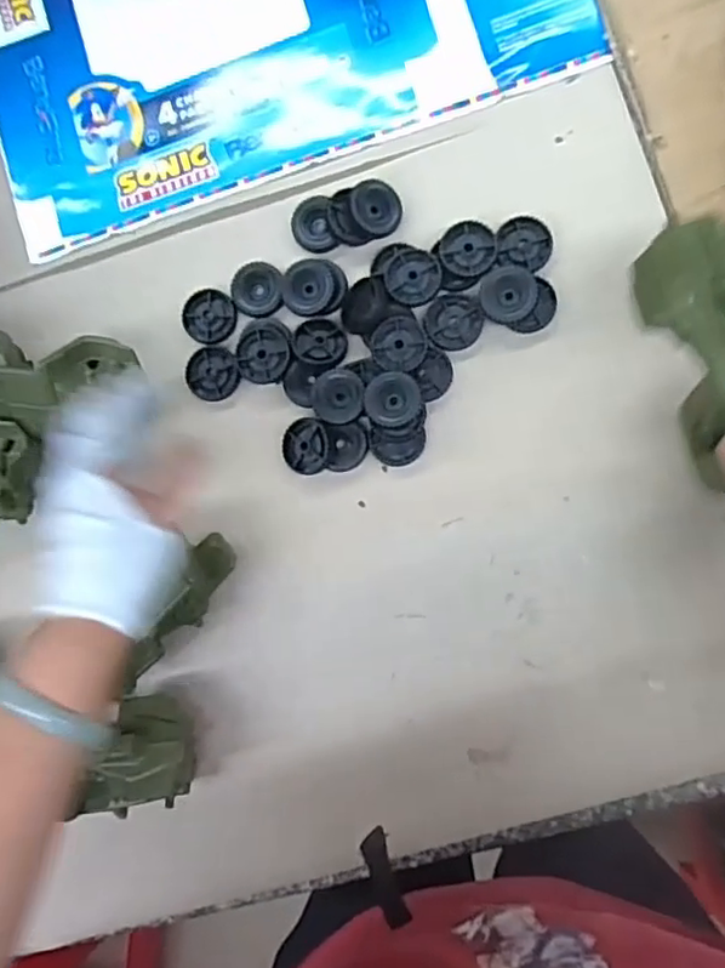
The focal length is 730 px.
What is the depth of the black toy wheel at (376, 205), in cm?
57.7
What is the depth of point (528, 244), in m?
0.566
